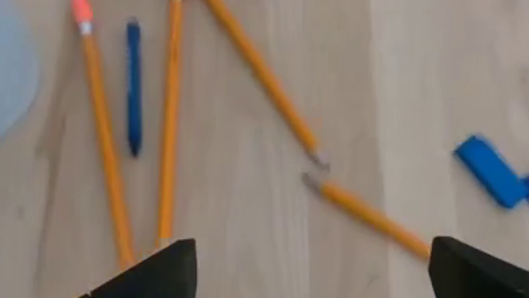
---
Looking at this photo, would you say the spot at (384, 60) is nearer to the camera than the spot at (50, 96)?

No

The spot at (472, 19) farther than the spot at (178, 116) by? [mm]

62

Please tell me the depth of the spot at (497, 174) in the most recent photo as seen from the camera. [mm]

274

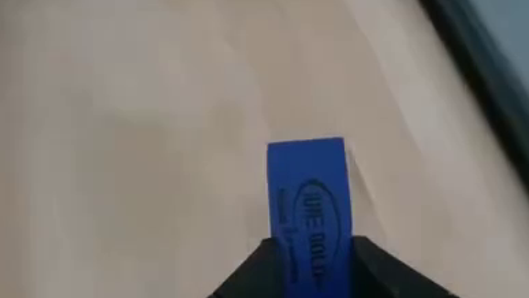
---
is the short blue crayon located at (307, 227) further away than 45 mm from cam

Yes

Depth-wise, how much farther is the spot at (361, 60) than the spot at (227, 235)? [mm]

86

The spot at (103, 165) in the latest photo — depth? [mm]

242

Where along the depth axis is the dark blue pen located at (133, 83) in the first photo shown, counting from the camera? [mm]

261

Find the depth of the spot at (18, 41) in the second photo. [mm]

272

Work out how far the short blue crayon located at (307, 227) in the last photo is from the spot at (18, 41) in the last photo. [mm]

248

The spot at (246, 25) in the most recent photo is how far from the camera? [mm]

317

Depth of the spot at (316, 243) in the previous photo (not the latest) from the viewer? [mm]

247

